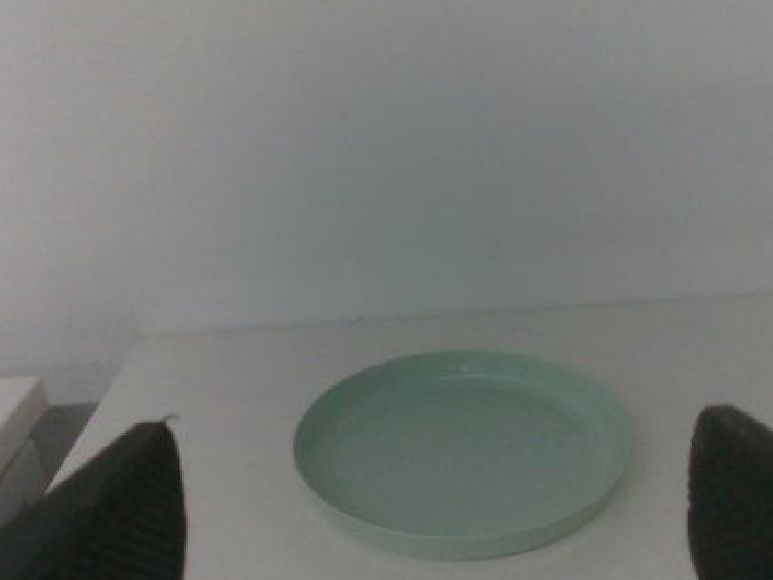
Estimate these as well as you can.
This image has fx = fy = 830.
Q: To grab the mint green bowl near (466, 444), do I steer left or right? Reply in plain English.
A: Pretty sure it's right.
Q: What advance is still needed to bring the fingertips level with the mint green bowl? Reply in plain English.
A: The mint green bowl is 0.304m ahead.
